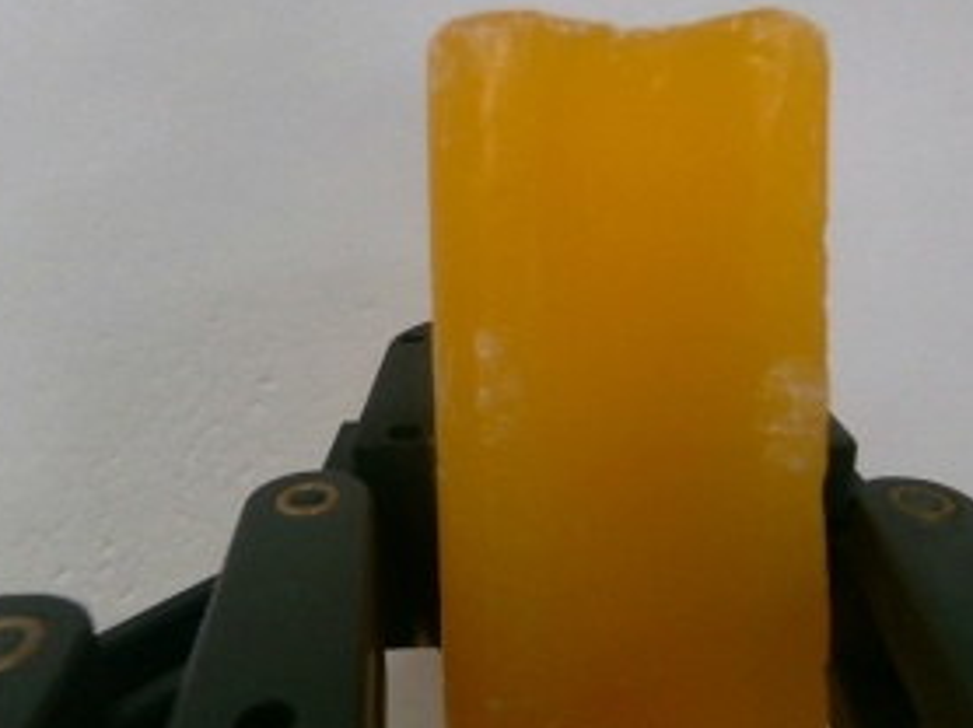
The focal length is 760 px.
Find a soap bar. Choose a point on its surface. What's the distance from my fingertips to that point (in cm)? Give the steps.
Where the fingertips would meet: pixel (555, 370), depth ≈ 10.8 cm
Soap bar: pixel (628, 145), depth ≈ 6.7 cm
Ahead = object depth − fingertip depth = 6.7 − 10.8 = -4.1 cm
Right of the fingertips ≈ 0.5 cm
Down from the fingertips ≈ -1.8 cm
Distance = √(ahead² + right² + down²) = √((-4.1)² + 0.5² + (-1.8)²) = 4.5 cm
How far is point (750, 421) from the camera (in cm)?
7.0
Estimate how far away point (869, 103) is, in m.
0.162
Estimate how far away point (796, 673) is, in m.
0.074
